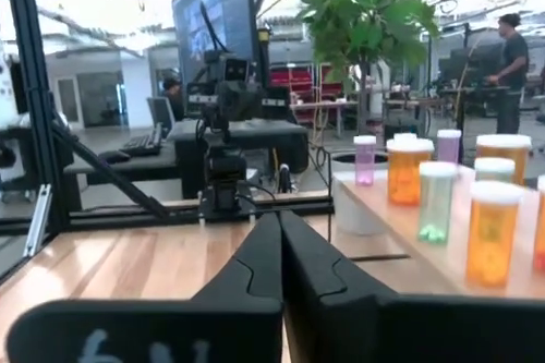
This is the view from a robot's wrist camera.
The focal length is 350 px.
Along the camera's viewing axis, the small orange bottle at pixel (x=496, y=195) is 231 mm out.
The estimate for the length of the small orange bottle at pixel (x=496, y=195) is 74 mm.
